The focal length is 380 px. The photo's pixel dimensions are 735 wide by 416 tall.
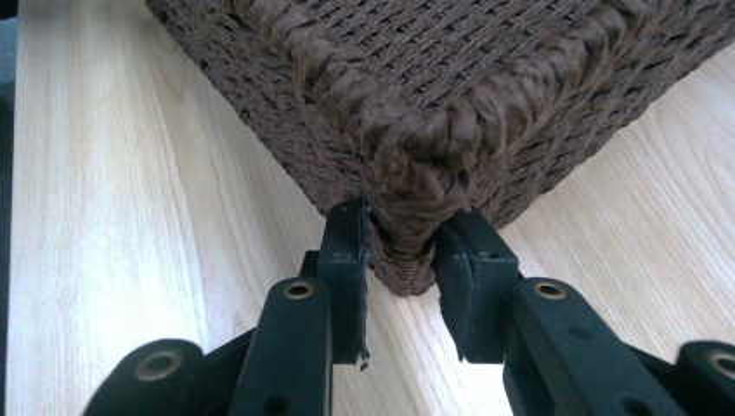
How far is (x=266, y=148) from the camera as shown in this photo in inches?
7.91

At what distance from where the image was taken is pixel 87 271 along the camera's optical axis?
7.02 inches

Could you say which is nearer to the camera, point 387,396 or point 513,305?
point 513,305

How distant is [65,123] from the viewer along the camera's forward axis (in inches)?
8.69

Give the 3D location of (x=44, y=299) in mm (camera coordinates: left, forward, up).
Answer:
(150, 174, -43)

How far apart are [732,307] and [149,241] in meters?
0.26

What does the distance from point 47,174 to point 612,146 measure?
0.30m

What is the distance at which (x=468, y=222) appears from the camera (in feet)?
0.28

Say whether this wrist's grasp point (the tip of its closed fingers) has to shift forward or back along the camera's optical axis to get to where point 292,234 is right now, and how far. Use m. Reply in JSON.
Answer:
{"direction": "forward", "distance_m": 0.066}

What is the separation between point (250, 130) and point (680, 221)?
214 millimetres

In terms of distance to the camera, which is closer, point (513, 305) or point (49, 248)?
point (513, 305)

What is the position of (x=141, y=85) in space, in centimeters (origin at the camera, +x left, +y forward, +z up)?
(13.8, 23.0, 7.5)

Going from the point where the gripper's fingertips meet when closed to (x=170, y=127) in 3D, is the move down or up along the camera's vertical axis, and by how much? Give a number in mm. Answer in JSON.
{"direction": "up", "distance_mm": 52}

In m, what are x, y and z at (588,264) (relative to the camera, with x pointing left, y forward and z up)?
(-0.096, 0.162, -0.025)

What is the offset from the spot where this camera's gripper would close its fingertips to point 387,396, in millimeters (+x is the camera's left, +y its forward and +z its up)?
(1, 34, -67)

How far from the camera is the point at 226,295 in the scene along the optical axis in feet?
0.55

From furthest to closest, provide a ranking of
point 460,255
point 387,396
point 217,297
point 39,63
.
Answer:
point 39,63
point 217,297
point 387,396
point 460,255

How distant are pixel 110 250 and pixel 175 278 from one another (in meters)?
0.04

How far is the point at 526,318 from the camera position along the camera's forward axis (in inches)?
2.54

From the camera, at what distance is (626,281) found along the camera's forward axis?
15.8 cm

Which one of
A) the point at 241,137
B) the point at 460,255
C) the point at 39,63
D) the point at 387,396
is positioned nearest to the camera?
the point at 460,255

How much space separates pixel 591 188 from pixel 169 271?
0.20m

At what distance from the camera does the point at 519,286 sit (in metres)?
0.07

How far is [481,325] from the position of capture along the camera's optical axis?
7.5cm

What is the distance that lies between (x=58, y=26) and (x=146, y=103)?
0.366 feet

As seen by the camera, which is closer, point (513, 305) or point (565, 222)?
point (513, 305)

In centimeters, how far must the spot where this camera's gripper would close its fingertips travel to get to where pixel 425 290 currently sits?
5.6
